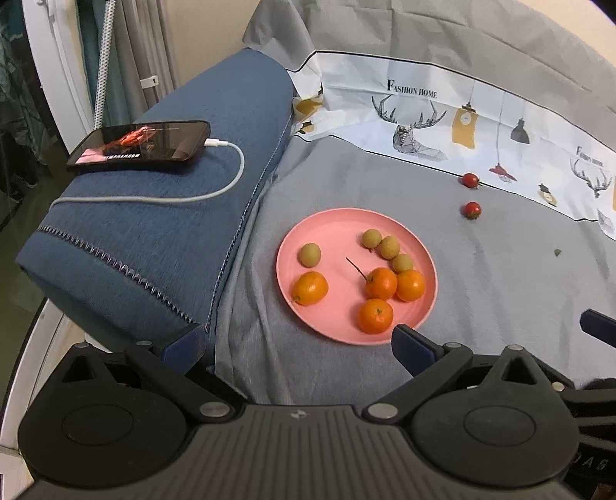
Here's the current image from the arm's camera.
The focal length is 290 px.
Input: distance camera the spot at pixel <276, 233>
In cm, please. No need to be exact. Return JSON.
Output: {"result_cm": 36}
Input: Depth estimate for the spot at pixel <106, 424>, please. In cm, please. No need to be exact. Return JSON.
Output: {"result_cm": 5}
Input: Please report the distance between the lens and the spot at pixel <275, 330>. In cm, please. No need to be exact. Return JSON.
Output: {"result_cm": 30}
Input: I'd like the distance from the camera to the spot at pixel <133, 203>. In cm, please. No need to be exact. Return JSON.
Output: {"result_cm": 21}
